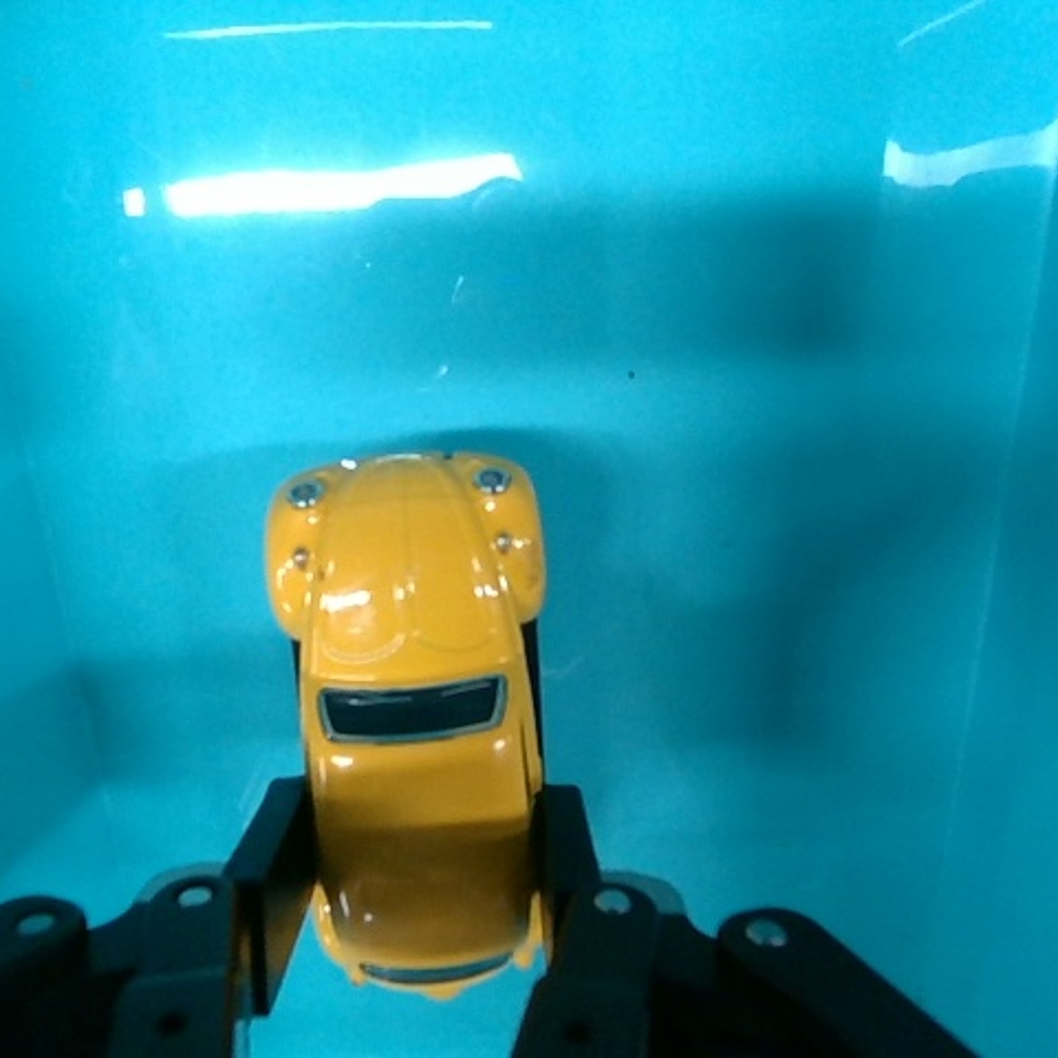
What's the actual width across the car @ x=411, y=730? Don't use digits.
Thirty-nine millimetres.
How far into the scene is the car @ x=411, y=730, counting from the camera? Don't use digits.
One hundred thirty-six millimetres.
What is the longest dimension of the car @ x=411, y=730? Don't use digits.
Ninety-two millimetres.
